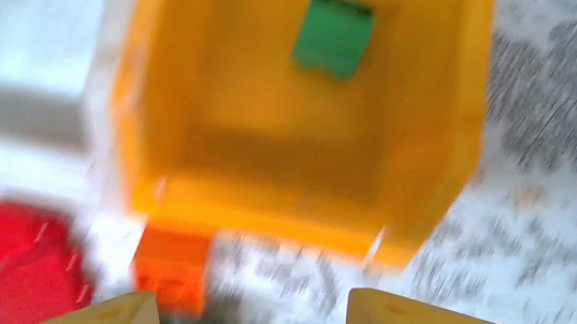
If someone viewed this photo upside down, would the single green lego at column 333, row 32 look lower than the orange lego at column 173, row 271 to them?

yes

If the single green lego at column 333, row 32 had been mistakenly moved to exactly where the orange lego at column 173, row 271 is, which way would it need to go back in the image, right or left?

right

To widen the gap between the single green lego at column 333, row 32 and the orange lego at column 173, row 271, which way in the picture should the single green lego at column 333, row 32 be slid, right or left?

right

